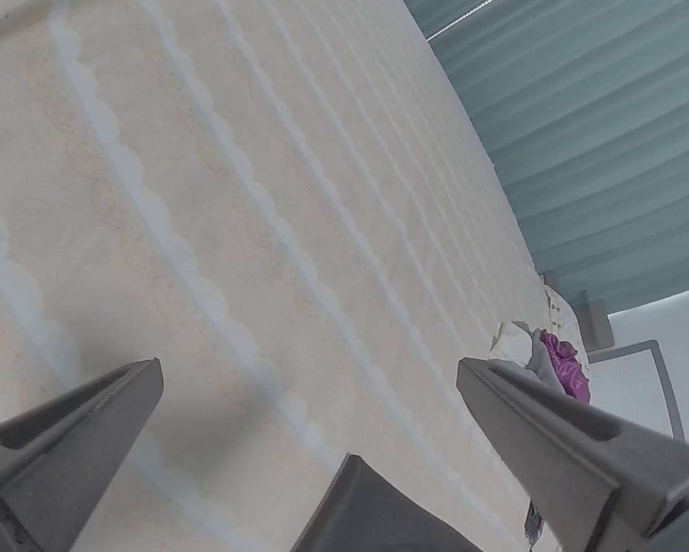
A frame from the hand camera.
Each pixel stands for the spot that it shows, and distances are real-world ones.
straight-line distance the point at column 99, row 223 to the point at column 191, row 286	5.7cm
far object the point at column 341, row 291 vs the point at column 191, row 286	the point at column 341, row 291
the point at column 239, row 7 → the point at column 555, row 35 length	142.7cm
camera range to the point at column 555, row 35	97.8cm
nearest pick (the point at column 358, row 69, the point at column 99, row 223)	the point at column 99, row 223
